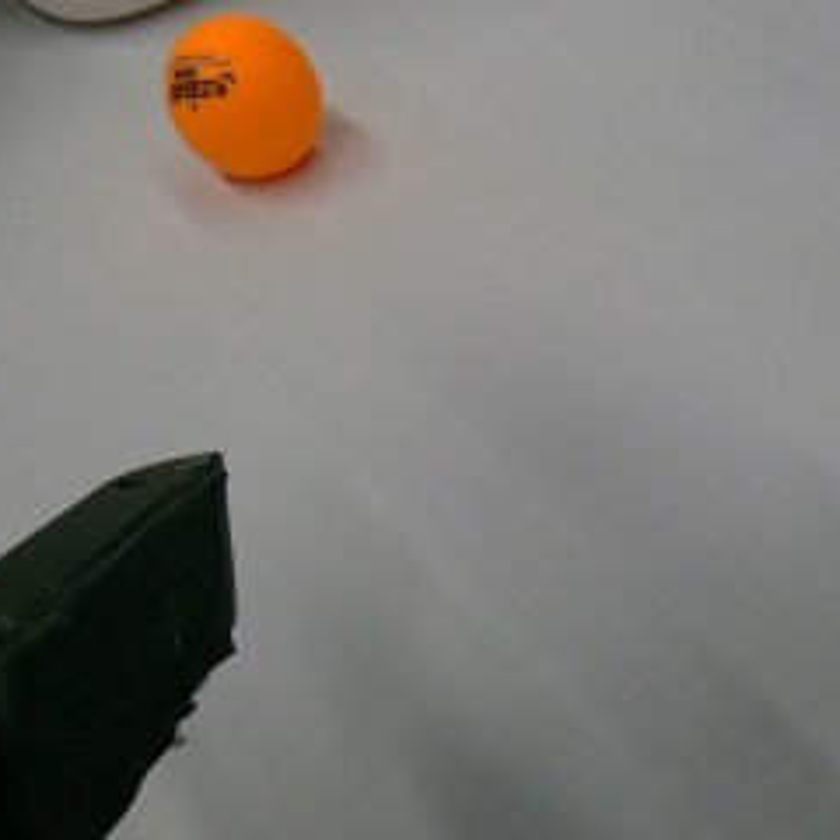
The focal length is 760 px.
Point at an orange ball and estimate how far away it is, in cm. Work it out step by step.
Position in the image: (243, 96)
Opposite edges: (166, 96), (320, 96)
Span in pixels = 320 − 166 = 154 px
Physical span ≈ 3.8 cm
Depth = focal length × physical span / span in pixels = 760 × 3.8 / 154 = 18.8 cm
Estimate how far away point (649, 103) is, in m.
0.228
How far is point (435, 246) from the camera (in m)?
0.195
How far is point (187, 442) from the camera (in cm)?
16.2
